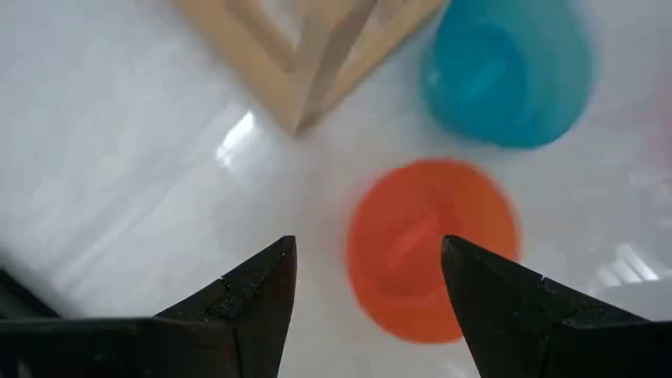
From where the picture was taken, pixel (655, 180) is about 31.4 centimetres away.
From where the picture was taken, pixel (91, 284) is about 22.8 centimetres away.
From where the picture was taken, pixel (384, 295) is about 24.2 centimetres away.
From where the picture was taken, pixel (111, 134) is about 22.7 centimetres away.
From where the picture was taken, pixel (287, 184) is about 25.0 centimetres away.
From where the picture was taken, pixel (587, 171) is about 30.0 centimetres away.
